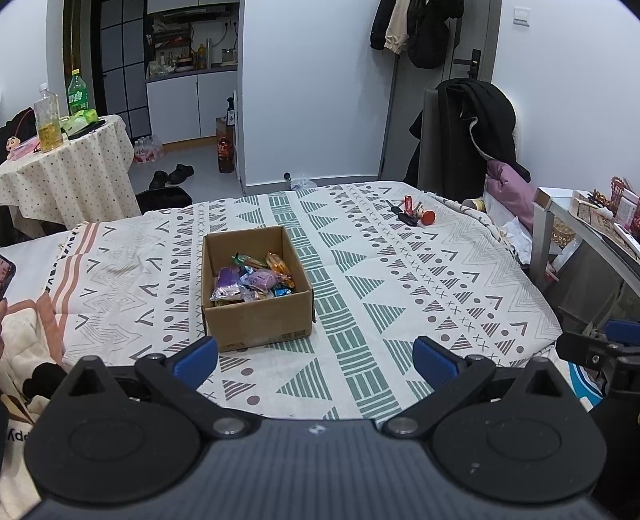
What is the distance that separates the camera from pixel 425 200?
33.29 inches

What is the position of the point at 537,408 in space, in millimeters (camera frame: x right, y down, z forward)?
(56, 36, 53)

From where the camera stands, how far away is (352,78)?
1551mm

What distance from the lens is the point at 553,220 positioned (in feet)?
1.729

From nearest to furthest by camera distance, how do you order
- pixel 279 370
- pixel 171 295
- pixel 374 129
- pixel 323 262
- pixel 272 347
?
pixel 279 370
pixel 272 347
pixel 171 295
pixel 323 262
pixel 374 129

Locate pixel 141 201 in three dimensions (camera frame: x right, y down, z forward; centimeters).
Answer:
(-86.1, -32.1, 126.3)

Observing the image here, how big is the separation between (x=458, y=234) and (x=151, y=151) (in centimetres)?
265.3

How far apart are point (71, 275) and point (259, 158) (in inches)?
55.12

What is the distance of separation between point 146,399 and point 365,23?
196.8cm

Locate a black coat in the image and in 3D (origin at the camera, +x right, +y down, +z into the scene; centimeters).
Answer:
(471, 127), at (56.0, -49.8, 87.8)

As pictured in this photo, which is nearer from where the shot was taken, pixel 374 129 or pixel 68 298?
pixel 68 298

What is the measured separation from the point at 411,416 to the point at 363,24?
1953 mm

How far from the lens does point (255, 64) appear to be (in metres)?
1.348

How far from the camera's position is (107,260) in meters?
0.600

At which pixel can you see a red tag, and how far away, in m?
(408, 201), 0.844 m

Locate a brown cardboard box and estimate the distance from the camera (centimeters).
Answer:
(256,320), 41.1 centimeters

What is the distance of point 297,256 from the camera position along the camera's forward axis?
488 millimetres

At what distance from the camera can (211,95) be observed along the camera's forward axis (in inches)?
93.37

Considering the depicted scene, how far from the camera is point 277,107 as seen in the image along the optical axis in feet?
5.107

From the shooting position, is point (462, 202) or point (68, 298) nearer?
point (68, 298)
